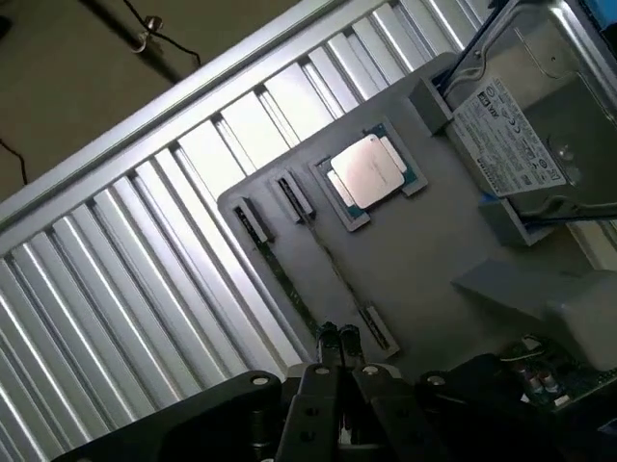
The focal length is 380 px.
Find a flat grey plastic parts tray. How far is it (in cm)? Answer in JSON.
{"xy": [415, 260], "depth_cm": 27.3}
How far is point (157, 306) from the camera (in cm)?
29.4
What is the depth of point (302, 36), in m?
0.286
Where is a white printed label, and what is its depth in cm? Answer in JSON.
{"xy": [517, 125], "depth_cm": 18.4}
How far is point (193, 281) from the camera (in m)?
0.291
